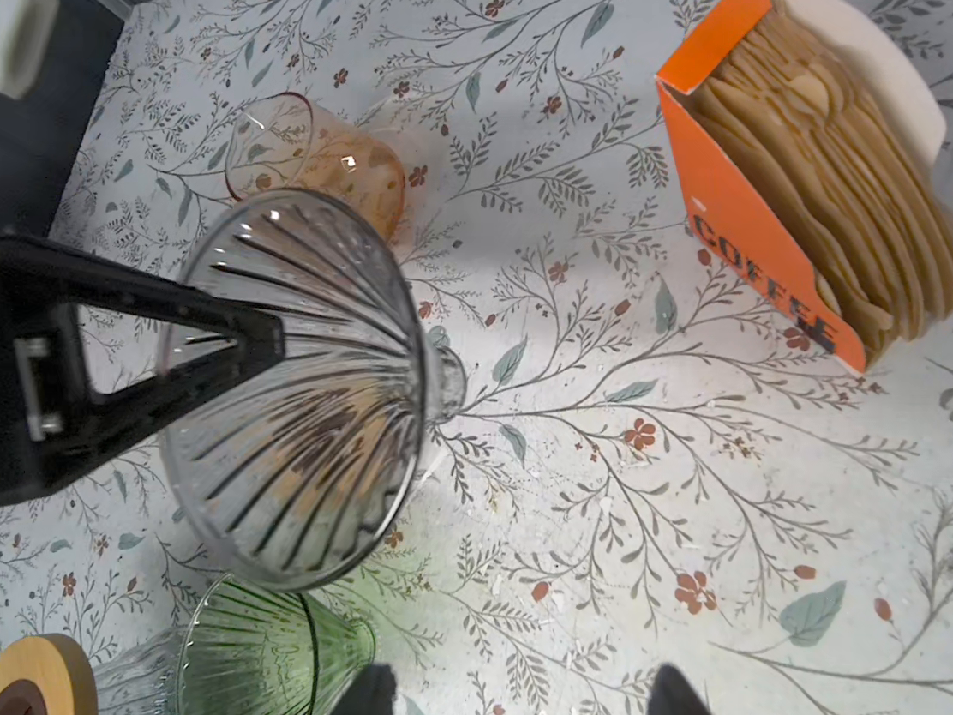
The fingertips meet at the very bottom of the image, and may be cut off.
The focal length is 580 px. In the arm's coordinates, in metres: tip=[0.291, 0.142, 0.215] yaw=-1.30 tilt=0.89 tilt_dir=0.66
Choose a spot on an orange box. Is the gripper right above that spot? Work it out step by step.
Orange box: at (901, 86)
Spot straight below the gripper: (703, 621)
Offset right in the image ≈ 0.101 m
Offset up in the image ≈ 0.171 m
Image right, in the arm's axes = (cos(yaw), sin(yaw)) = (cos(-1.30), sin(-1.30)) = (0.267, -0.964)
Image up, in the arm's axes = (-sin(yaw), cos(yaw)) = (0.964, 0.267)
Move = offset right × image right + offset up × image up = 0.101 × (0.267, -0.964) + 0.171 × (0.964, 0.267) = (0.192, -0.052) m
New position = tip + move = (0.291, 0.142) + (0.192, -0.052) = (0.483, 0.090) m
Length of the move = √(0.192² + (-0.052)²) = 0.199 m
Lined up (within 0.02 m)? 0.199 ≥ 0.02, so no
